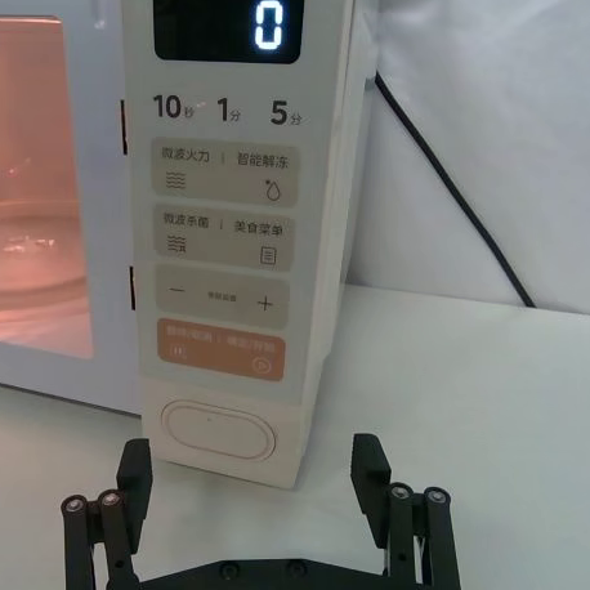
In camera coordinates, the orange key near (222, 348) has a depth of 9 inches.
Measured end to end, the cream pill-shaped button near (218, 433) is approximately 2 inches.
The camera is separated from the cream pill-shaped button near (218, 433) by 10 inches.
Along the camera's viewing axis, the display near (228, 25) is 7 inches out.
